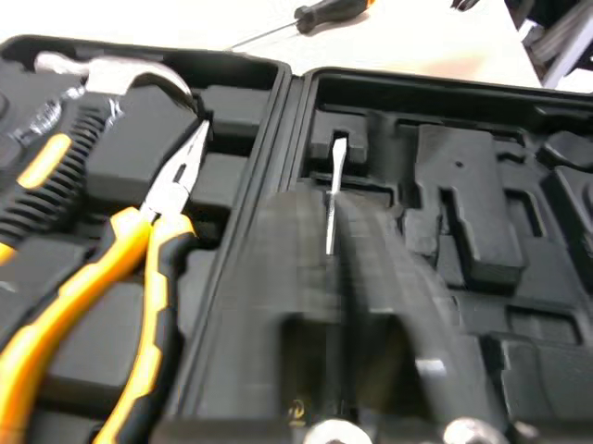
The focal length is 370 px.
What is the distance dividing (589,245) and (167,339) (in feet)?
0.579

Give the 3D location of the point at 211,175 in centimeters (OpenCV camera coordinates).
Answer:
(-3.8, -2.1, 16.8)

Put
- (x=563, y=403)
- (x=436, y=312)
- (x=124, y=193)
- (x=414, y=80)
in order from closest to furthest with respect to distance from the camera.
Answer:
(x=436, y=312), (x=563, y=403), (x=124, y=193), (x=414, y=80)

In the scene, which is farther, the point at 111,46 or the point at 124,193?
the point at 111,46

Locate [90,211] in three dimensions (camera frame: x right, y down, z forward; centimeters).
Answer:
(-9.6, -0.5, 17.2)

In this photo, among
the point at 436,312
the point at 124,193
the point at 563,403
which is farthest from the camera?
the point at 124,193

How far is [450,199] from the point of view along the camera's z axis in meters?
0.172

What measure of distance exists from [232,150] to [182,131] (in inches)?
1.06

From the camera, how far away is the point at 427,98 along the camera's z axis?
0.721 ft

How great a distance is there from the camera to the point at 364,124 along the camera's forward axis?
20.1 cm

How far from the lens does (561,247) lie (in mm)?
168

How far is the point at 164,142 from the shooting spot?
17.8cm

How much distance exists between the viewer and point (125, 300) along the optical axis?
0.438ft

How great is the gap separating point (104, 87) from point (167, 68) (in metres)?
0.037

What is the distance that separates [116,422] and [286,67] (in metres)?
0.192

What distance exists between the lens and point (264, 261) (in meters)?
0.063

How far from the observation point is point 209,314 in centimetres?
12.6

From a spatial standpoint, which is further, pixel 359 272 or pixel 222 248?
pixel 222 248

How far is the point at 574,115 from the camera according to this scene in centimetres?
21.1

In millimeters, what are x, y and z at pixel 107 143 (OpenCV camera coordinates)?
(-90, -38, 175)

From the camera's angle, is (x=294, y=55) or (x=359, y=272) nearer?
(x=359, y=272)

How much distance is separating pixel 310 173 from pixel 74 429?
0.144 meters

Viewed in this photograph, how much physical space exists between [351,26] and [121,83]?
22.3 centimetres
